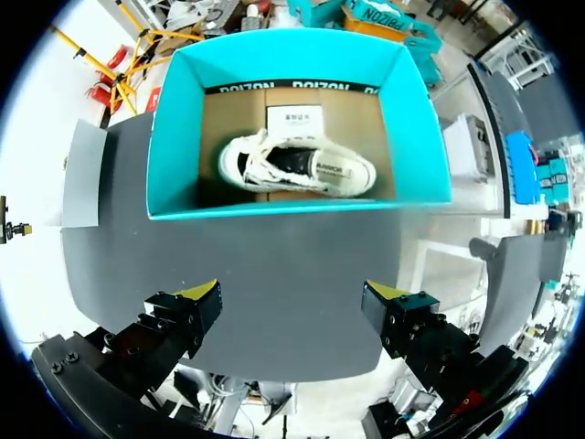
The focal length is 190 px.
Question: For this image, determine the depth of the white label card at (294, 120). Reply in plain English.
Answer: The estimated depth of the white label card at (294, 120) from the camera is 34.2cm.

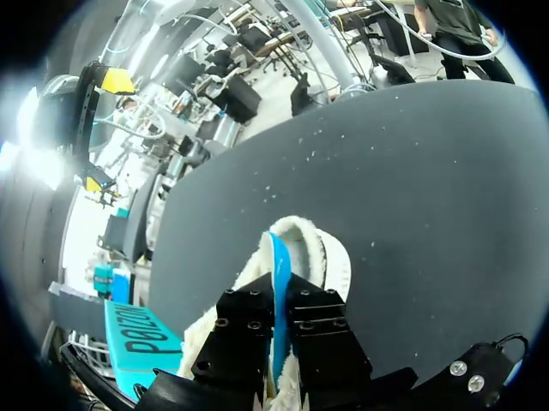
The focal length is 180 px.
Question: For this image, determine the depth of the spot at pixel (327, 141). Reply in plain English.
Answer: The estimated depth of the spot at pixel (327, 141) from the camera is 21.7cm.

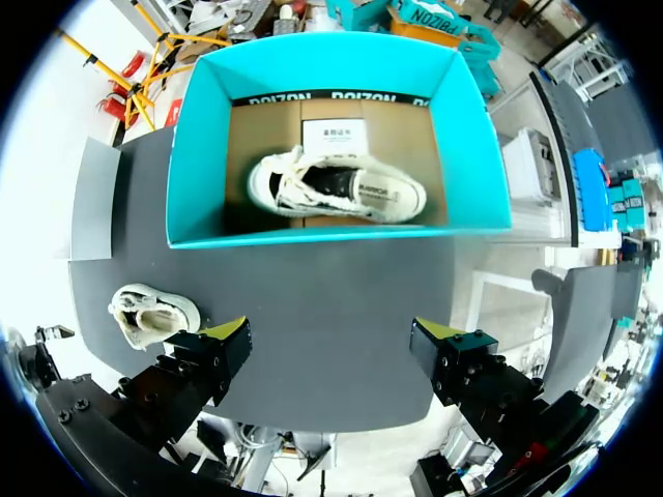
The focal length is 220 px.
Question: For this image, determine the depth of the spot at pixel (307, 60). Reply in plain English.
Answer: The estimated depth of the spot at pixel (307, 60) from the camera is 24.1cm.

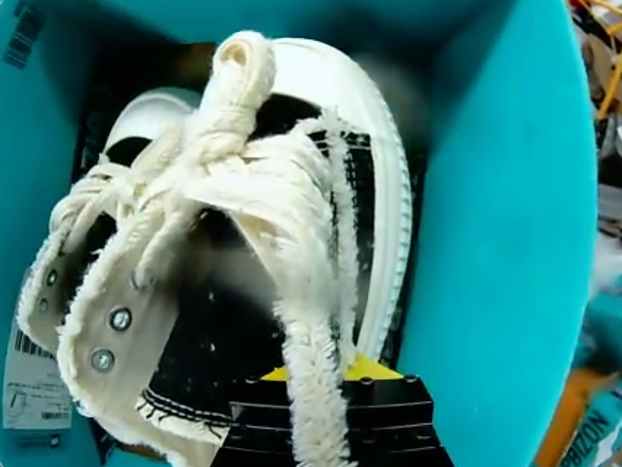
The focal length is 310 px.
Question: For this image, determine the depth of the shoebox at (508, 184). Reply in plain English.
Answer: The estimated depth of the shoebox at (508, 184) from the camera is 11.5cm.

